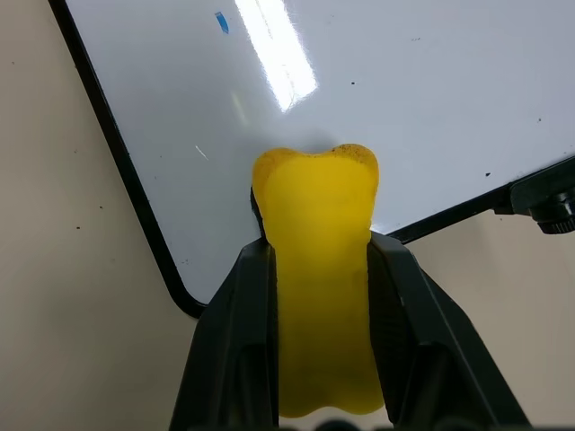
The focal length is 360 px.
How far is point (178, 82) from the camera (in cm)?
10.1
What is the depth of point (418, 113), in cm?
10.8
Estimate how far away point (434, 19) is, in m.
0.107
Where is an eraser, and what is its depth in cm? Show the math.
Position in the image: (316, 261)
Endpoints: (314, 153), (327, 404)
Size in the image = √((327 − 314)² + (404 − 153)²) = 251 px
Physical size ≈ 6.0 cm
Depth = focal length × physical size / size in the image = 360 × 6.0 / 251 = 8.6 cm
